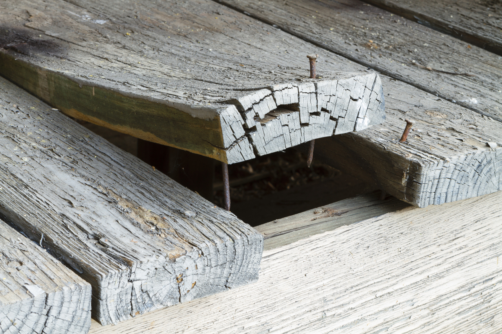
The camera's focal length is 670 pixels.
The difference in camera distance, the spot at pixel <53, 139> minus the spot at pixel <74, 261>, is 0.125 metres.
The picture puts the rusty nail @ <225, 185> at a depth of 0.578 metres.
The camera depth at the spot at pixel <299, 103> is 0.535 metres.
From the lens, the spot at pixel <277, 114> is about 0.533 metres away.
